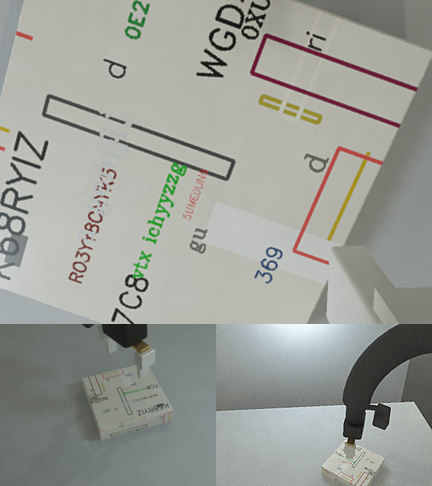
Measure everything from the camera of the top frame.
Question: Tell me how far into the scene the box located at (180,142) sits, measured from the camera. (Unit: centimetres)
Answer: That's 20.5 centimeters.

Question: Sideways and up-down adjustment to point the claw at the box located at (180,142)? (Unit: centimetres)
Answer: 0.3 centimeters right and 2.0 centimeters up.

